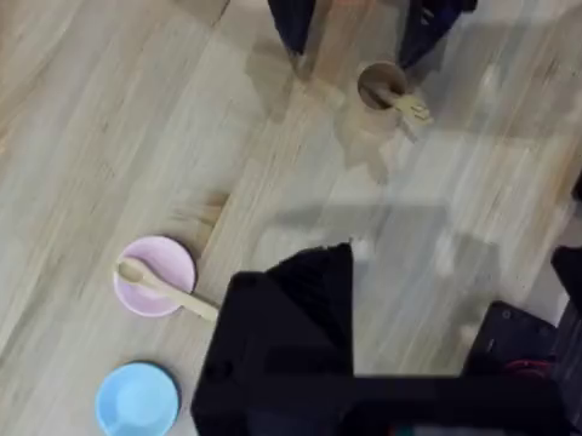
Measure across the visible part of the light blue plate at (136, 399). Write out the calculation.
True span ~ 7.9 cm
Edge pixels: (96, 399), (178, 399)
Apparent span = 178 - 96 = 82 px
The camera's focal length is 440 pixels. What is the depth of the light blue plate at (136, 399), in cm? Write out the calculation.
Depth = focal length * true span / apparent span = 440 * 7.9 / 82 = 42.4 cm
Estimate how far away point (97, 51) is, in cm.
45.7
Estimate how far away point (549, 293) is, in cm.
45.1
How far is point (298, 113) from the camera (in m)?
0.456
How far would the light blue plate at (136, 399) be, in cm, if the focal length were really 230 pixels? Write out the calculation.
Depth = focal length * true span / apparent span = 230 * 7.9 / 82 = 22.2 cm
